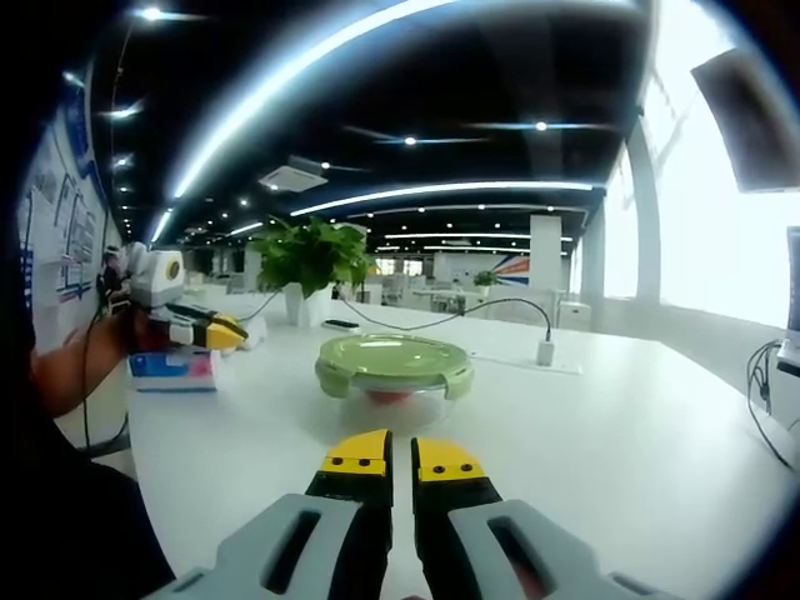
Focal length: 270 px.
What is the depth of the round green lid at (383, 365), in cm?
26.3
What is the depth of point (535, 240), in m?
4.537
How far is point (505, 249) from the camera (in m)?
5.099
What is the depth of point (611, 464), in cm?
16.6
